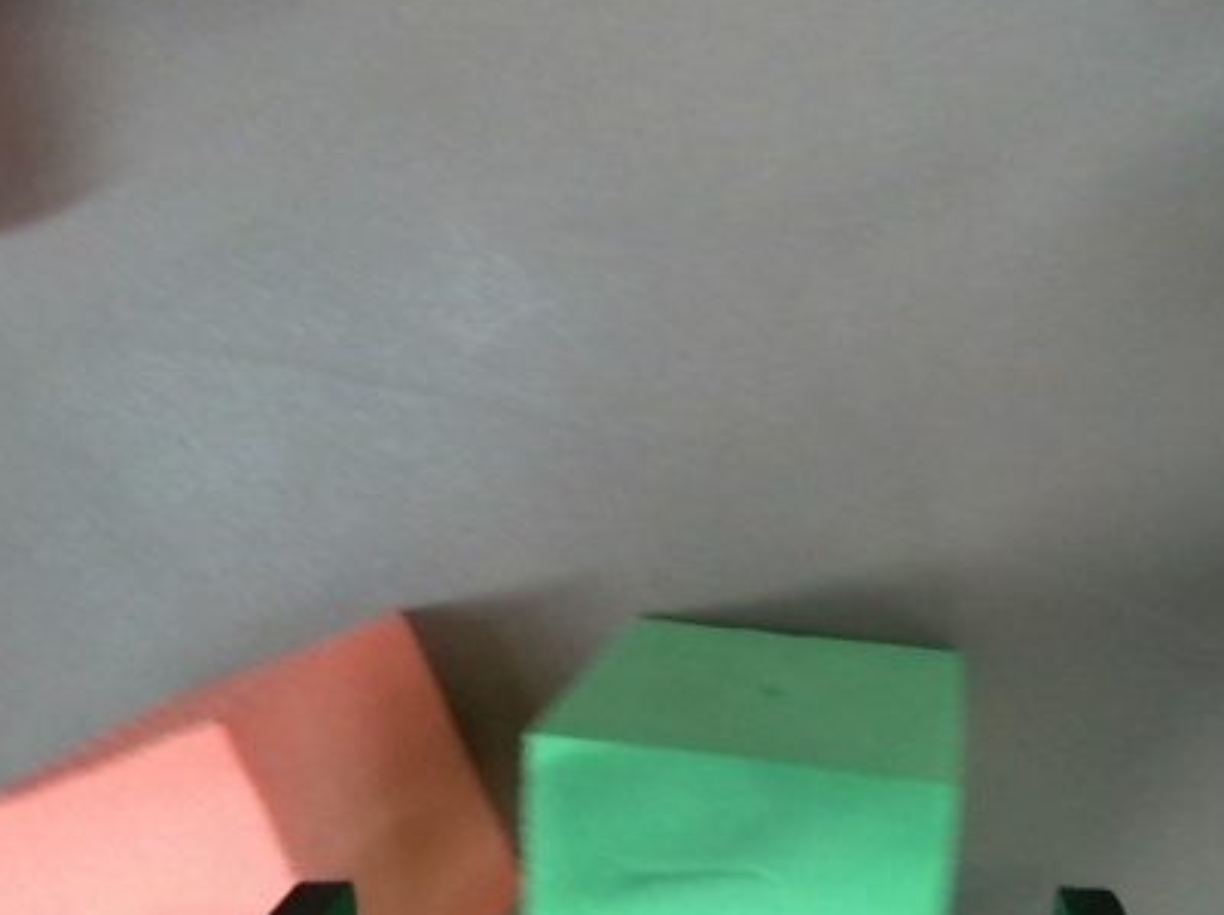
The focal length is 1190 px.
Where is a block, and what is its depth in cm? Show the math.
Location: (740, 791)
Opposite edges: (525, 866), (948, 905)
Apparent span = sqrt((948 - 525)**2 + (905 - 866)**2) = 425 px
True span ~ 6.1 cm
Distance from the camera = focal length * true span / apparent span = 1190 * 6.1 / 425 = 17.1 cm
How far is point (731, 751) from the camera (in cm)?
16.8
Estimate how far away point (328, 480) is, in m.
0.229
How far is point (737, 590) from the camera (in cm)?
22.1
